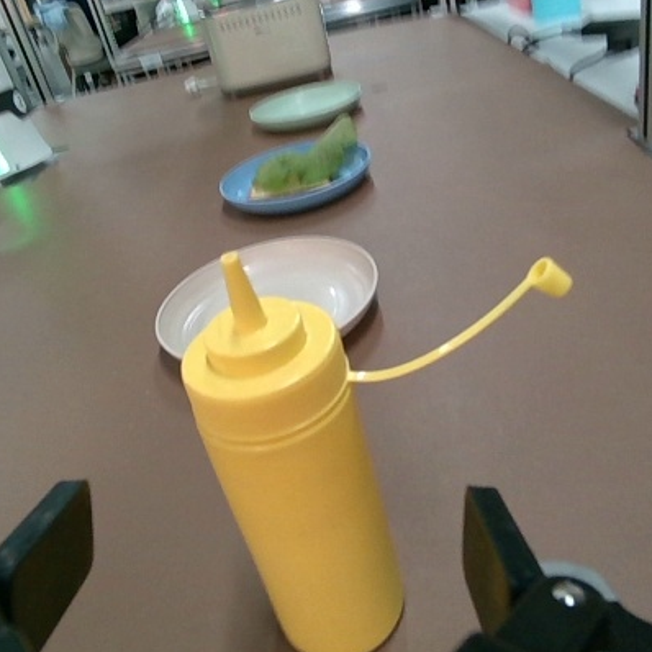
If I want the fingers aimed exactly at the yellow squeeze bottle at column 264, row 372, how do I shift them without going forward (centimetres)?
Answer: Left 1.0 cm and up 1.7 cm.
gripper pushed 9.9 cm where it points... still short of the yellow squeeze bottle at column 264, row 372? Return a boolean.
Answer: False
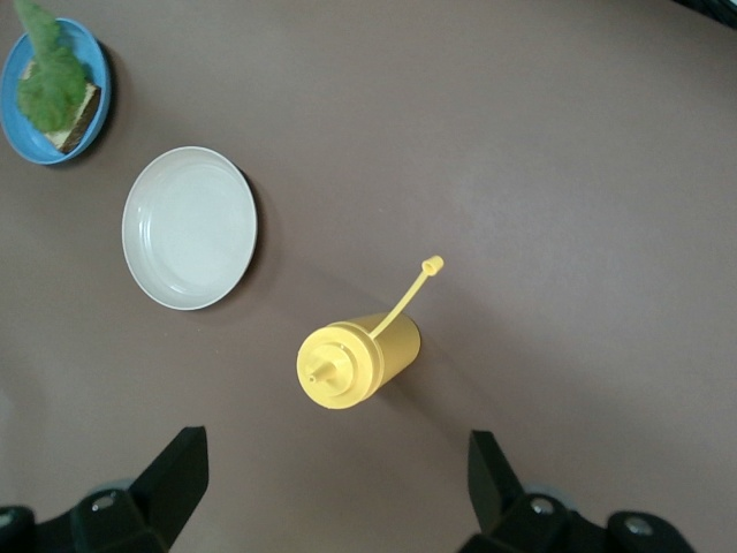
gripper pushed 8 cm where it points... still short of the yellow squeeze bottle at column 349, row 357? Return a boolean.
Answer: True
